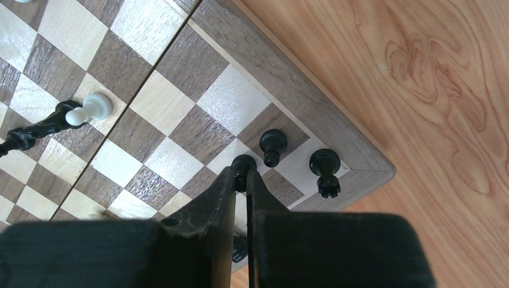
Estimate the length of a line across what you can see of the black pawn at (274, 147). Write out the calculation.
Actual size: about 1.4 cm
Edge pixels: (262, 151), (286, 144)
Apparent size = sqrt((286 - 262)^2 + (151 - 144)^2) = 25 px
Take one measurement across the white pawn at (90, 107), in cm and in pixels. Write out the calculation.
Actual size: about 2.4 cm
Edge pixels: (66, 114), (111, 103)
Apparent size = sqrt((111 - 66)^2 + (114 - 103)^2) = 46 px
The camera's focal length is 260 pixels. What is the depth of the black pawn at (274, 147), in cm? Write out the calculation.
Depth = focal length * actual size / apparent size = 260 * 1.4 / 25 = 14.6 cm
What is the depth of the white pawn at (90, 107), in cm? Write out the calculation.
Depth = focal length * actual size / apparent size = 260 * 2.4 / 46 = 13.6 cm
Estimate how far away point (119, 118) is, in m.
0.156
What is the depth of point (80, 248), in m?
0.032
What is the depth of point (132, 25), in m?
0.128
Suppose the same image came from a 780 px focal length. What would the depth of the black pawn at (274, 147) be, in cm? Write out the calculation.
Depth = focal length * actual size / apparent size = 780 * 1.4 / 25 = 43.7 cm
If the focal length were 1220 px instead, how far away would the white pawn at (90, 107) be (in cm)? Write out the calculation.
Depth = focal length * actual size / apparent size = 1220 * 2.4 / 46 = 63.7 cm
